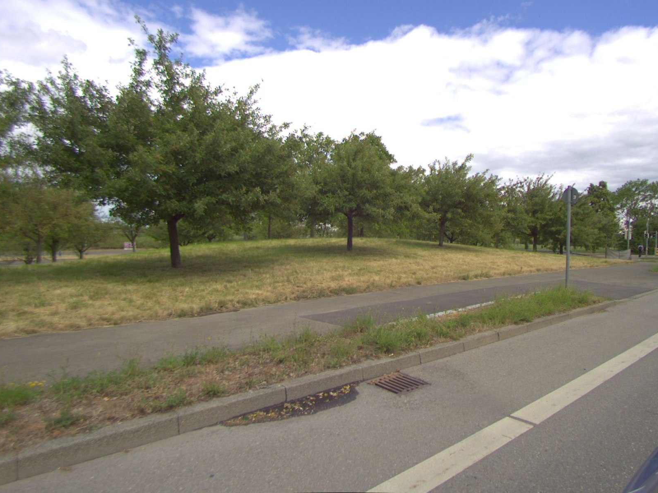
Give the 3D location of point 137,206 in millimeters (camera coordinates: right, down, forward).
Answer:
(-4756, -946, 10334)

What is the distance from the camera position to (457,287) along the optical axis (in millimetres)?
11659

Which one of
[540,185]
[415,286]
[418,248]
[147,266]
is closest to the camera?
[415,286]

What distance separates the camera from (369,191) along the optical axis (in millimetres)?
17188

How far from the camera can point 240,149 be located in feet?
33.3

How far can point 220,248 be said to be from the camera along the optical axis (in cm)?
1959

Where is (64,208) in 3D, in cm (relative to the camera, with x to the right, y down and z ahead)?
(-1297, -180, 2059)

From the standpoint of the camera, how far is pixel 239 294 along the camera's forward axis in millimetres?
9133

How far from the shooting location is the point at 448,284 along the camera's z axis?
40.8ft

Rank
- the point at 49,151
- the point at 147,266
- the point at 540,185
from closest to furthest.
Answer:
the point at 49,151
the point at 147,266
the point at 540,185

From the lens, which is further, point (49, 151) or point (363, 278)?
point (363, 278)

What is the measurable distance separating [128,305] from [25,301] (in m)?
1.73

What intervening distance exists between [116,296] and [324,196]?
9272 mm

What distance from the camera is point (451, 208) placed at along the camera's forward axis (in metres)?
21.8

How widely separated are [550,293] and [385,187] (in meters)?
8.16

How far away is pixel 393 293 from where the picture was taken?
10.4 meters

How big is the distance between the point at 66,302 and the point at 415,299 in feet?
23.2

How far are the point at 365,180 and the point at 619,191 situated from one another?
7779 cm

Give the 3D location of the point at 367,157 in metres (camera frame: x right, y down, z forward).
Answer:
(1.48, -3.33, 15.72)

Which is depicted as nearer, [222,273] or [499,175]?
[222,273]

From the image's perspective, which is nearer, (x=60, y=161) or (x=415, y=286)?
(x=60, y=161)

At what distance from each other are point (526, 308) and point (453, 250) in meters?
14.3

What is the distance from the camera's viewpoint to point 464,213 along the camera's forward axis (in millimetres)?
21371
